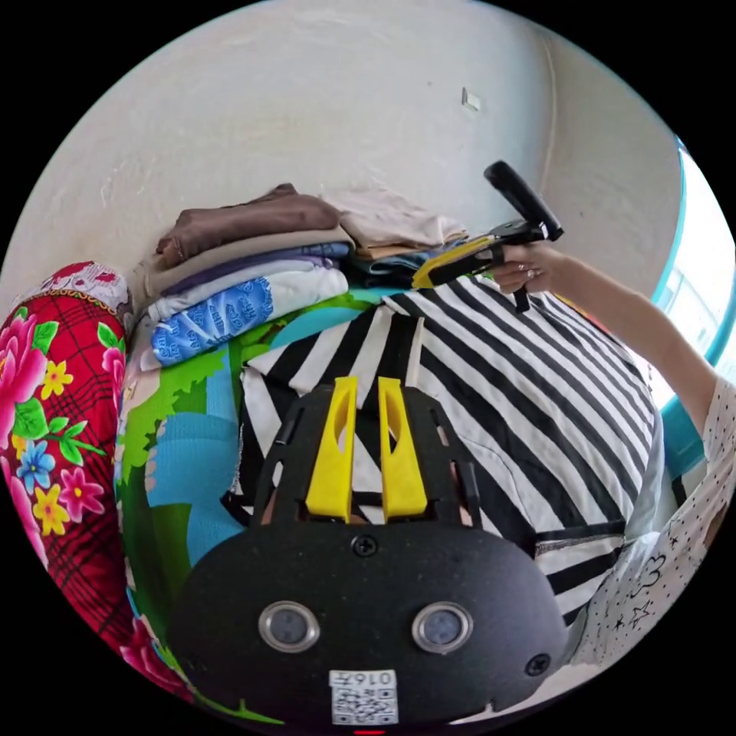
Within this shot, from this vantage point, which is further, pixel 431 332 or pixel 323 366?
pixel 431 332

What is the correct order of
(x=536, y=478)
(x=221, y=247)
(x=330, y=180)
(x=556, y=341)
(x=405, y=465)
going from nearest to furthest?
1. (x=405, y=465)
2. (x=536, y=478)
3. (x=221, y=247)
4. (x=556, y=341)
5. (x=330, y=180)

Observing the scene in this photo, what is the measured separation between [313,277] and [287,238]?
90mm

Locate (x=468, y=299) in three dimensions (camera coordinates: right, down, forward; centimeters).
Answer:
(20.7, -15.9, 42.3)

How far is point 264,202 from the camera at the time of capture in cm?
38.5

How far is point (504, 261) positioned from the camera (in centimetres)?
19.6

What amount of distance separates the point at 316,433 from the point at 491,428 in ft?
0.761

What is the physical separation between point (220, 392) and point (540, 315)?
64.0 centimetres

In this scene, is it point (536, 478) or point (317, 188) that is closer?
point (536, 478)

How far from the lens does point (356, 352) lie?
0.316m

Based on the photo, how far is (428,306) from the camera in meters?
0.405

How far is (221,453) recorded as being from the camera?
20.9 cm

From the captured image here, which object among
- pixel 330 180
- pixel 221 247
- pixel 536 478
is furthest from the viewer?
pixel 330 180

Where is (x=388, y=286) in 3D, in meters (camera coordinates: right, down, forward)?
(0.037, -0.198, 0.467)

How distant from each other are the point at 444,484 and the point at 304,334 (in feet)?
1.104

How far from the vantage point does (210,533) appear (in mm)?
146

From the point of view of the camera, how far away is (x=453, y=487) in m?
0.065

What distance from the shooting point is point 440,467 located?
71mm

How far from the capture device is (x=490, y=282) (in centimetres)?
45.9

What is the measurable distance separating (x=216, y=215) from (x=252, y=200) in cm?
18.8

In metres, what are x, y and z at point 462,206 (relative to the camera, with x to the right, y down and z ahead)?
(0.439, -0.806, 0.805)

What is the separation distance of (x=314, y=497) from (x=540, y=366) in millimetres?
397

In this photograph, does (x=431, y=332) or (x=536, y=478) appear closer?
(x=536, y=478)
